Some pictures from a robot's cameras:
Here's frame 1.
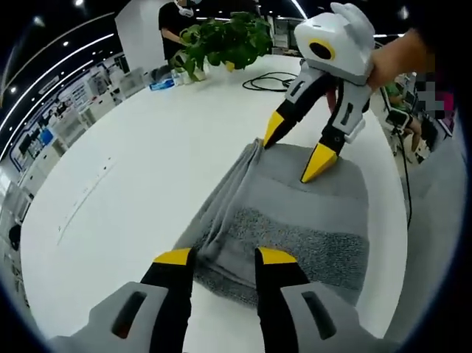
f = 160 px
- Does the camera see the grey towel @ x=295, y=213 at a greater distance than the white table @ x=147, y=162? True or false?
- False
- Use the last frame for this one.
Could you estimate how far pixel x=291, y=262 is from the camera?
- 8.2 cm
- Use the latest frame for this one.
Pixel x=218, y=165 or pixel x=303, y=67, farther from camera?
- Pixel x=218, y=165
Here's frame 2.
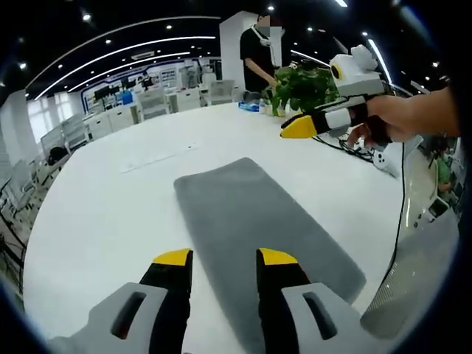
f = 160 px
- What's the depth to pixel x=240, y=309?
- 14.4 cm
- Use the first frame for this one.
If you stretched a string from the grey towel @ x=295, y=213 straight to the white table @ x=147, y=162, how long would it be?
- 26.4 cm
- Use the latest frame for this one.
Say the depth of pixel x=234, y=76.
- 309.0 cm
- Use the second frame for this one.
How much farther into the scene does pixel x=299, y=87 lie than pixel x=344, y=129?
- 37.4 cm
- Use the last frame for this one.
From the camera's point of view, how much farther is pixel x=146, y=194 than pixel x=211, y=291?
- 15.3 cm
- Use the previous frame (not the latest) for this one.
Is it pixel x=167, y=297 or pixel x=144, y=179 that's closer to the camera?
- Pixel x=167, y=297
